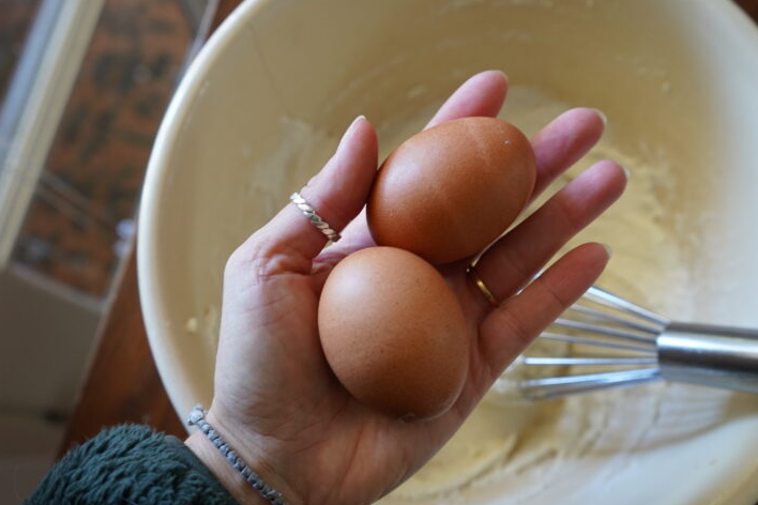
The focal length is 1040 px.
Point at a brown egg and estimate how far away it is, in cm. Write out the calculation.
Pixel: (394, 332)
Endpoints: (350, 255), (438, 413)
Span in pixels = sqrt((438 - 350)**2 + (413 - 255)**2) = 181 px
Physical span ~ 5.5 cm
Distance from the camera = focal length * physical span / span in pixels = 1040 * 5.5 / 181 = 31.6 cm
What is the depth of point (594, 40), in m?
0.415
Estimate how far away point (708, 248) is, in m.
0.413
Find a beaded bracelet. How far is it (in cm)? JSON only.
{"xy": [255, 477], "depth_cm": 31.3}
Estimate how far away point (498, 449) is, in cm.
41.4
